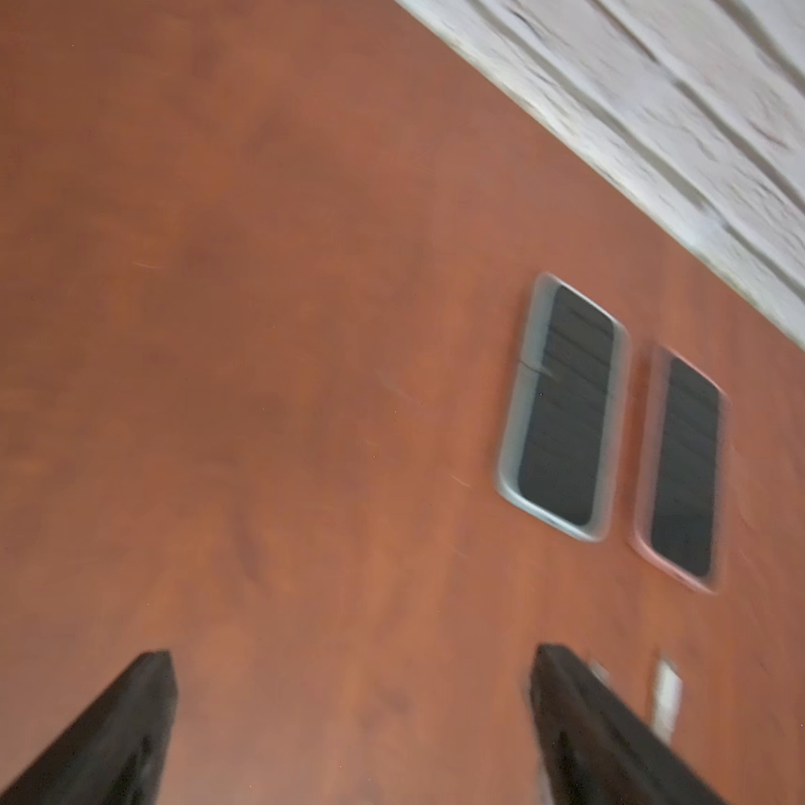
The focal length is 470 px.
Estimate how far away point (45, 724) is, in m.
0.161
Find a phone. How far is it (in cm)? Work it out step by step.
Location: (561, 438)
Edges: (547, 523), (590, 301)
Size in the image = √((590 - 547)² + (523 - 301)²) = 226 px
Physical size ≈ 14.7 cm
Depth = focal length · physical size / size in the image = 470 · 14.7 / 226 = 30.6 cm
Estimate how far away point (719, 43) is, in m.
0.338
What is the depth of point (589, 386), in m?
0.300
